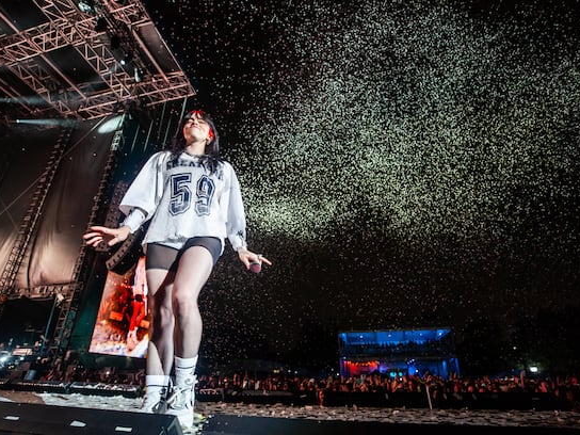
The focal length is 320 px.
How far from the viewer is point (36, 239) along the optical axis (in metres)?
13.7

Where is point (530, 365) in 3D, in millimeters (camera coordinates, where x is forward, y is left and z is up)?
(38486, -29442, -18068)

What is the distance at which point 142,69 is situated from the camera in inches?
520

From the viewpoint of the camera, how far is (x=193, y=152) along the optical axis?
286cm

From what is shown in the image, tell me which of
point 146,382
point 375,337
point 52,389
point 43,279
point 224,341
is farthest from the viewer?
point 224,341

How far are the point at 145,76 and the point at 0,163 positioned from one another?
28.0ft

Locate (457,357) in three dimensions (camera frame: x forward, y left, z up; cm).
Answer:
(3441, -1829, -1525)

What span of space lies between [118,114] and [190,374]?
15.7 meters

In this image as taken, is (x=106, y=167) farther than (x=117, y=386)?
Yes

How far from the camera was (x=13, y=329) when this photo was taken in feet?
45.5

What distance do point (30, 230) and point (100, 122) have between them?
5.60 m

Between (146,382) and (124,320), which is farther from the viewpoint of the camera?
(124,320)

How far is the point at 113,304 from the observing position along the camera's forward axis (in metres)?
14.1

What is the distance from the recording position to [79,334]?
12.5m

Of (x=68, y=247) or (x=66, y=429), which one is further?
(x=68, y=247)

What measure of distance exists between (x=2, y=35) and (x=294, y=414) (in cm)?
1586

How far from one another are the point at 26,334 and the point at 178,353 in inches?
668

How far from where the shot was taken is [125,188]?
14.8m

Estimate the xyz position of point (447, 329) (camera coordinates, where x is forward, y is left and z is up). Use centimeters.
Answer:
(3215, -1600, -1143)

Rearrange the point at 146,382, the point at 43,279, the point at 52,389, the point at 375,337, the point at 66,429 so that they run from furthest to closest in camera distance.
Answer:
the point at 375,337 → the point at 43,279 → the point at 52,389 → the point at 146,382 → the point at 66,429

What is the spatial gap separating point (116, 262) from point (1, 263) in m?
4.51

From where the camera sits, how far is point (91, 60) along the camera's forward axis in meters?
12.9

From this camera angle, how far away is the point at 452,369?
30287 millimetres
